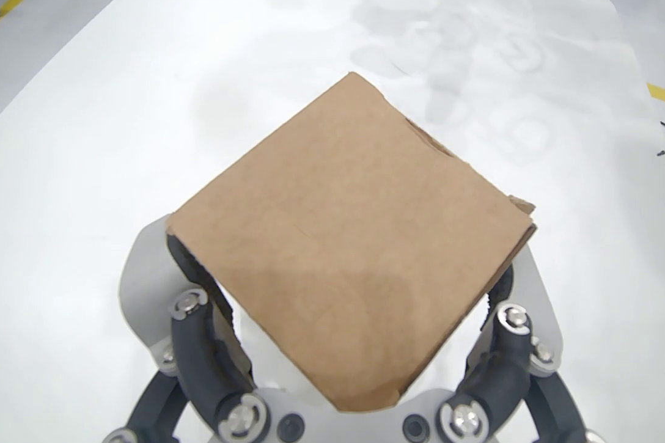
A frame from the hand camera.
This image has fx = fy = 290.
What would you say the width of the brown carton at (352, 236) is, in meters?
0.078 meters
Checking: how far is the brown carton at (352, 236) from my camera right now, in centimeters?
8.4 centimeters
